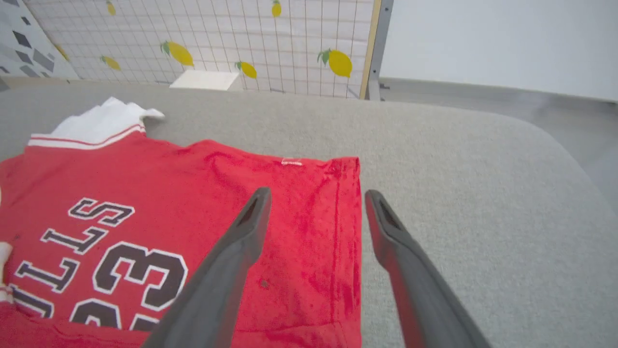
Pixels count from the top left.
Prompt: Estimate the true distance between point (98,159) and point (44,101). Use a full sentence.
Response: Point (98,159) and point (44,101) sit about 10.2 in from each other.

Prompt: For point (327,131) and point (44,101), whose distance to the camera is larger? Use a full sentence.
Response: Depth comparison of point (327,131) and point (44,101): the farther is point (44,101).

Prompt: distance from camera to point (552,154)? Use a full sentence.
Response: Point (552,154) sits 12.0 in from the camera.

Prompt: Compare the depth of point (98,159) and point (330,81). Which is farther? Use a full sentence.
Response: Between point (98,159) and point (330,81), the one lying at greater depth is point (330,81).

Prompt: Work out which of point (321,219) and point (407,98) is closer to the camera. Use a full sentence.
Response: Between point (321,219) and point (407,98), the one closer to the camera is point (321,219).

